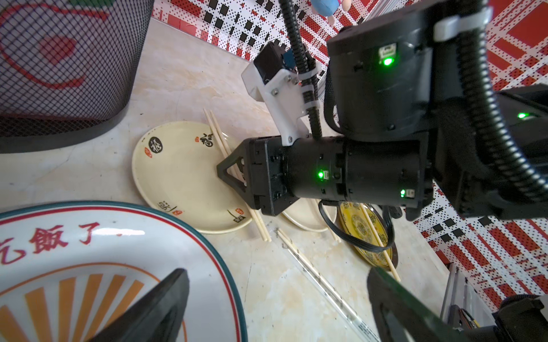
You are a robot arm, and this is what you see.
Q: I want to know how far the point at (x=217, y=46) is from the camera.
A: ~502mm
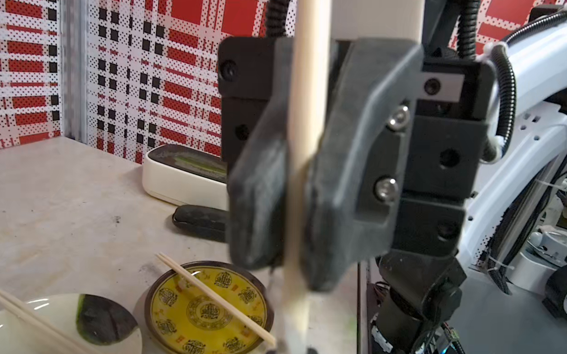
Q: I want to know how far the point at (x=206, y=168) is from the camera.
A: ~575mm
